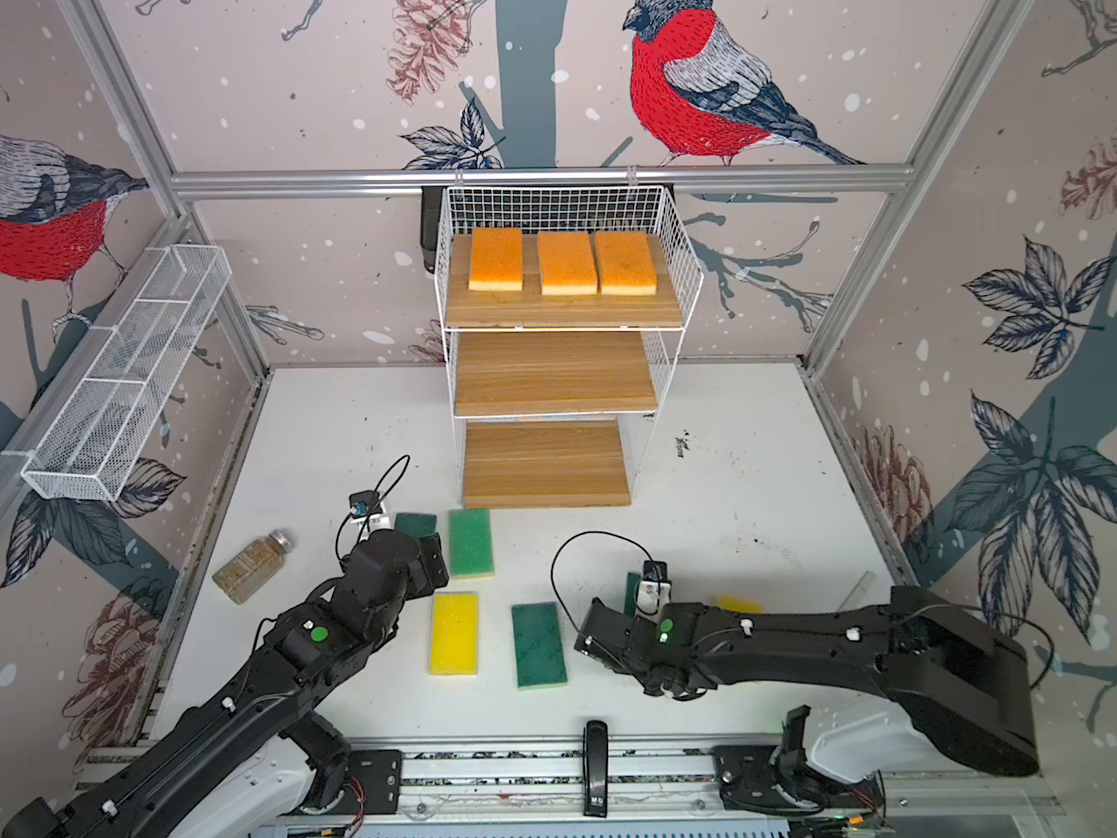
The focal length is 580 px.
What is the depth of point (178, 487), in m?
1.00
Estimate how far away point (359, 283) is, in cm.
112.4
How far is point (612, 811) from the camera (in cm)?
72.6
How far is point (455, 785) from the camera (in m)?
0.75
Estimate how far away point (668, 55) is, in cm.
84.4
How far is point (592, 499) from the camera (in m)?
1.00
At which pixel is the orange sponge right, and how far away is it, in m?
(626, 266), 0.747 m
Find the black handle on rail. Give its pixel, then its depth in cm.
(594, 737), 75.0 cm
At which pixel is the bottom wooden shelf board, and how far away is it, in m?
(507, 465), 1.060 m
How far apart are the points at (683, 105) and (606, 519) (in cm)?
67.2
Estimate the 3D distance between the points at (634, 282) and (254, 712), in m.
0.61
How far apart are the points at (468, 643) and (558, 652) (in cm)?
13.2
